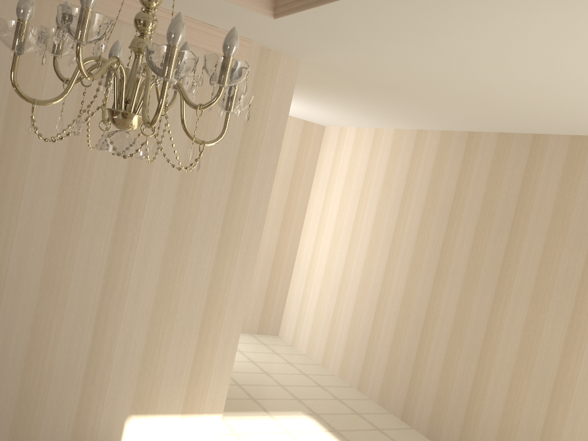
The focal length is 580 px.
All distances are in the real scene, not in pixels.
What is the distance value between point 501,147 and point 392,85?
1.31 meters

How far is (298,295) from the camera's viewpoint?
6613mm

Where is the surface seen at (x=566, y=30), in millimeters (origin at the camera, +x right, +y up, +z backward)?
(994, 693, -2147)

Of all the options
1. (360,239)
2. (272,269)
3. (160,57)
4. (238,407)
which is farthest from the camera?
(272,269)

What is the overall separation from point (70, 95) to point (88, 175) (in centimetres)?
42

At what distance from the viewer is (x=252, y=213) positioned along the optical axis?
11.7 ft

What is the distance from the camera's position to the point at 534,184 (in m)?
4.25

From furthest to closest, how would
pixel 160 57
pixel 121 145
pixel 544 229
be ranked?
pixel 544 229 → pixel 121 145 → pixel 160 57

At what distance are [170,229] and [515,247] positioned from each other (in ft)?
8.28

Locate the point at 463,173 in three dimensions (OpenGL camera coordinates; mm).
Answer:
(1397, 391, -4834)

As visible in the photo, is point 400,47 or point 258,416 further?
point 258,416

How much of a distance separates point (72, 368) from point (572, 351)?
3.08 metres

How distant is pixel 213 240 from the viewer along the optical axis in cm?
348

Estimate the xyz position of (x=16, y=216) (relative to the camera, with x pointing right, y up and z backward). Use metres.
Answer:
(-1.39, 0.02, -2.92)

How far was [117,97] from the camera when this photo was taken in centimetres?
125

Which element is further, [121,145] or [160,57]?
[121,145]

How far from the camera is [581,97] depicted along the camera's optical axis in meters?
3.02

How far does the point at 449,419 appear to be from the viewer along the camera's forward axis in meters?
4.55

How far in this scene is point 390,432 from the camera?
4649 mm

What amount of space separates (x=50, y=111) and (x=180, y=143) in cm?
70

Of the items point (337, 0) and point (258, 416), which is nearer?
point (337, 0)

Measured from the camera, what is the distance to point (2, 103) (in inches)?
110

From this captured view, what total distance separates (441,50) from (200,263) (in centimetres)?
178
